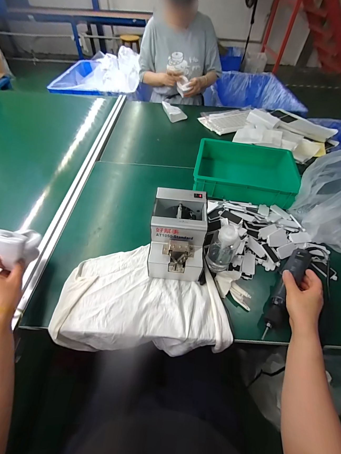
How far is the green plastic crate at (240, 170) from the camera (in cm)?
74.5
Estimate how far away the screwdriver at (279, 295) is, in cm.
47.9
